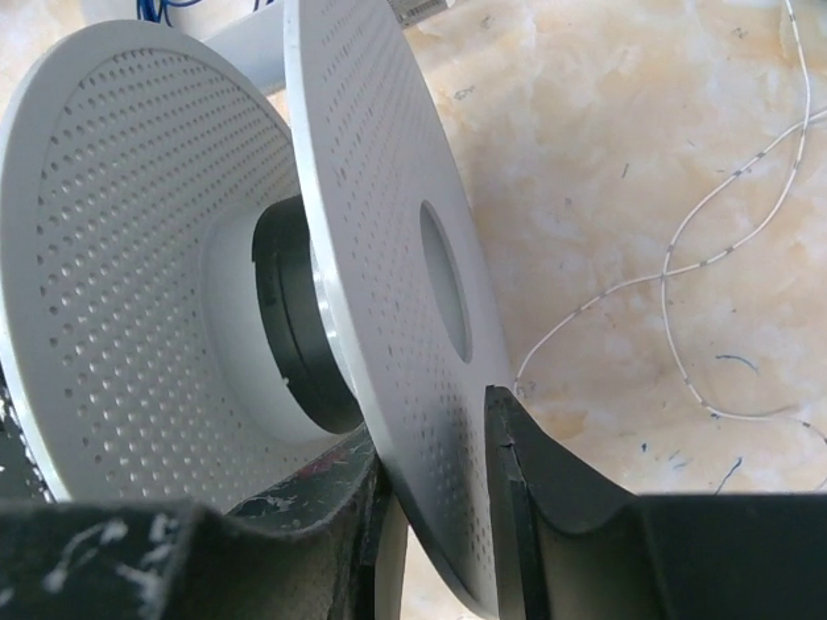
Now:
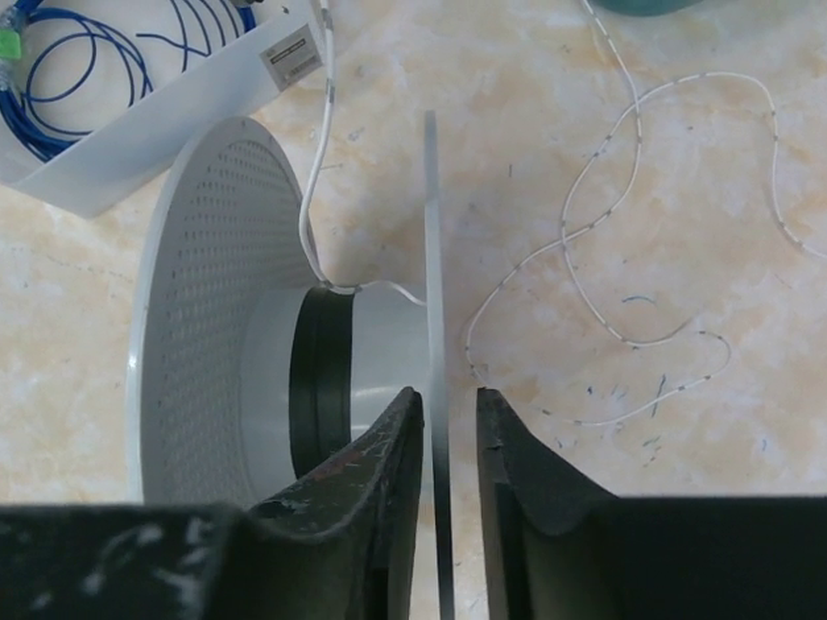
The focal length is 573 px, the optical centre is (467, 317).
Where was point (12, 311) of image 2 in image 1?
hidden
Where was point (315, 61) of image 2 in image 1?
[439, 2]
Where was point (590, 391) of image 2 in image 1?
[644, 448]
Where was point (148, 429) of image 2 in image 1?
moved
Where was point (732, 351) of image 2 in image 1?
out of view
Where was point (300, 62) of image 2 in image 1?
[420, 2]
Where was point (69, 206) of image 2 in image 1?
hidden
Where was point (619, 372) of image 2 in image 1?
[686, 438]
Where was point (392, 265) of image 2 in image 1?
hidden
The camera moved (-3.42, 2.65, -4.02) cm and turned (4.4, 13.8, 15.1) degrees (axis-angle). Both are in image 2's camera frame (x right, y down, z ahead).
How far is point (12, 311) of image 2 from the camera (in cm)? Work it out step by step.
Same point in image 1: hidden, so can't triangulate
Estimated depth: about 31.1 cm
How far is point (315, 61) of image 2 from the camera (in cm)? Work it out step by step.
Same point in image 1: (439, 2)
Lens distortion: small
Without the rotation = (439, 2) rotated by (-4.4, -13.8, -15.1) degrees = (223, 77)
Parallax in x = 223 - 315 = -92 px
Pixels from centre = 223 - 467 = -244 px
Depth = (focal length * move right - pixels from centre * move ahead) / parallax = (573 * (-3.42) - (-244) * (-4.02)) / (-92) = (-1959.66 - 980.88) / (-92) = -2940.54 / (-92) = 32.0 cm
